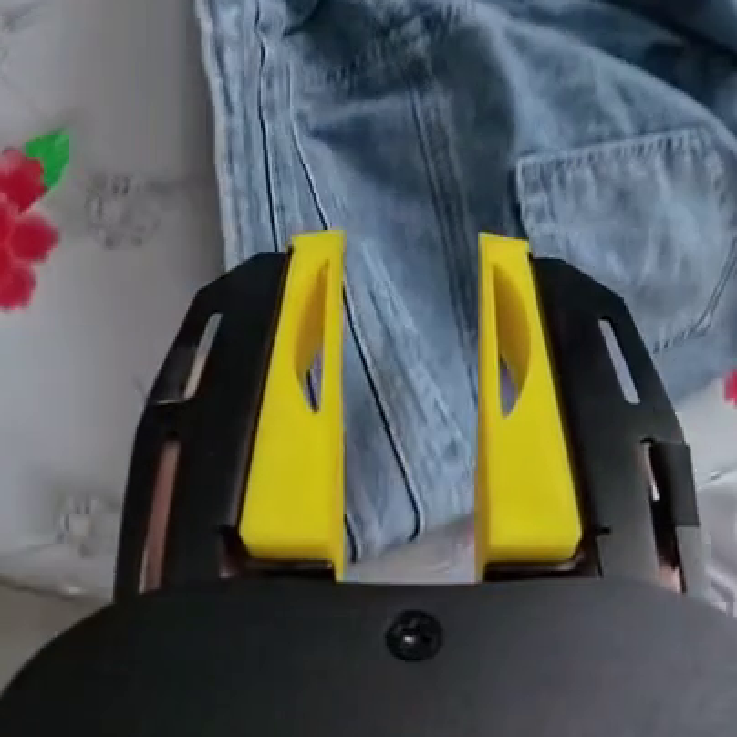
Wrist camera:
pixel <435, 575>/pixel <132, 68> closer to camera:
pixel <132, 68>
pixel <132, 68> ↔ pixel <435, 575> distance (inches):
11.7
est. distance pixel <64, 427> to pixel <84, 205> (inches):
4.0
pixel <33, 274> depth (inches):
8.1
